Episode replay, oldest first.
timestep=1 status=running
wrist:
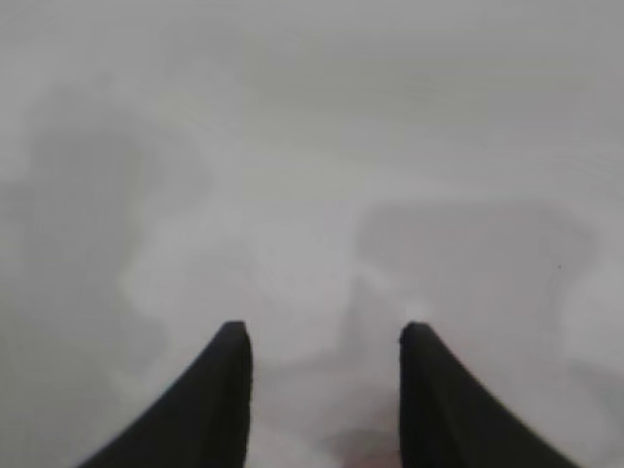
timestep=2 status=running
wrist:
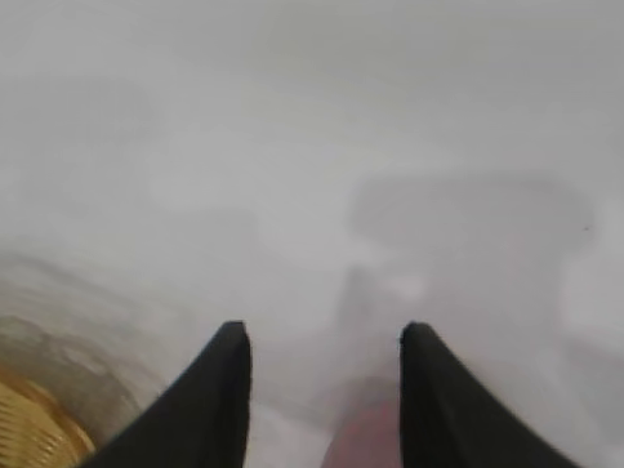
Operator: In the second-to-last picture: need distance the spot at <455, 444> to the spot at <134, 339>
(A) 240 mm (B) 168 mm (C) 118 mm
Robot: A
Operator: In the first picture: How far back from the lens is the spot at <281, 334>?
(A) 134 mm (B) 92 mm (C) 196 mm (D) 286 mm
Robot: D
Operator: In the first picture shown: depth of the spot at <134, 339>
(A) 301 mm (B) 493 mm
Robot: A
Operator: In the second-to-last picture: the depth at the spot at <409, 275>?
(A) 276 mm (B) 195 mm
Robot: A
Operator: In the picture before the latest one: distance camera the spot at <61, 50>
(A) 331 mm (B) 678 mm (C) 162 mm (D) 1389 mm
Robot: A
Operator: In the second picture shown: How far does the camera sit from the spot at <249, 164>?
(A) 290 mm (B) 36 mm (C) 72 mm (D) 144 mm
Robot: A
